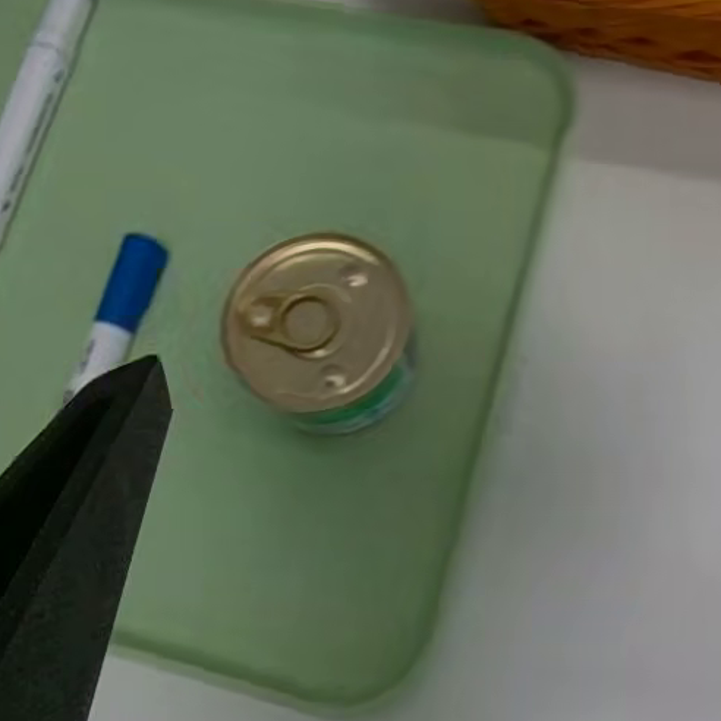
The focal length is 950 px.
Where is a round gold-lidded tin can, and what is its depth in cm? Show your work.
Position in the image: (317, 308)
Edges: (317, 235), (317, 431)
Span in the image = 431 − 235 = 196 px
True span ≈ 6.9 cm
Distance = focal length × true span ÷ span in the image = 950 × 6.9 ÷ 196 = 33.4 cm
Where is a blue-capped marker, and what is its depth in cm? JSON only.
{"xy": [141, 254], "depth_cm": 36.5}
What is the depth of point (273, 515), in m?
0.35
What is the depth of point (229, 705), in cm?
33.0
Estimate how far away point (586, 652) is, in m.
0.32
